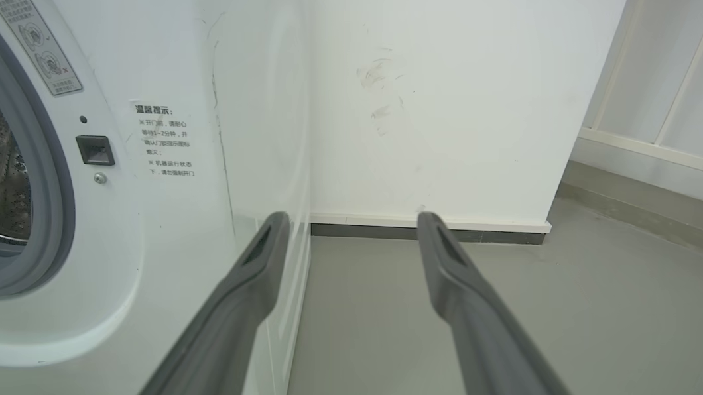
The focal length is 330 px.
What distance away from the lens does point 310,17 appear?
0.741 metres

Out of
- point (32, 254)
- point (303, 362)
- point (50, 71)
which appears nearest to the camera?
point (50, 71)

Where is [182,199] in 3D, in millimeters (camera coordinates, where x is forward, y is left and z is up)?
(226, 119, -2)

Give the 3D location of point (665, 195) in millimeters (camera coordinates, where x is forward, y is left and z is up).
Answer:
(1134, -1123, 7)

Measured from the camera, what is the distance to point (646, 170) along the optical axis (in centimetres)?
121.0

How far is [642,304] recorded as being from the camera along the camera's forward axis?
0.774 metres

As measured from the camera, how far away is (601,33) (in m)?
0.721

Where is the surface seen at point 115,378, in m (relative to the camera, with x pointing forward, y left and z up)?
(0.334, 0.254, -0.195)

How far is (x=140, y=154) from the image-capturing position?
0.210 meters

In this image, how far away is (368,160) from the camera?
2.903 feet

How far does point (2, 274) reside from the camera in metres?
0.289

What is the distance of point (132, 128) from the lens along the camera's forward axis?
20.2 centimetres

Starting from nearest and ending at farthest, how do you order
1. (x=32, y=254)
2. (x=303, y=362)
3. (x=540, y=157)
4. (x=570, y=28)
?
1. (x=32, y=254)
2. (x=303, y=362)
3. (x=570, y=28)
4. (x=540, y=157)

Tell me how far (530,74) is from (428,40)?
10.01 inches

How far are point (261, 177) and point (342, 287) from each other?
54.8 centimetres

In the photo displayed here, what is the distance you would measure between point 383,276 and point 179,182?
2.262 feet

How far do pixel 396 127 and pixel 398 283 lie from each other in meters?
0.398

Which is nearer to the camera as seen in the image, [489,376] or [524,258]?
[489,376]

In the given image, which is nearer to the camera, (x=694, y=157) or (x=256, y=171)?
(x=256, y=171)

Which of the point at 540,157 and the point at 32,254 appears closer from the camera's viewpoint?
the point at 32,254

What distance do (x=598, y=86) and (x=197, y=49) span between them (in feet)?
4.823

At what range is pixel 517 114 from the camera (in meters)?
0.811

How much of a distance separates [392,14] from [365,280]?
63.1 centimetres
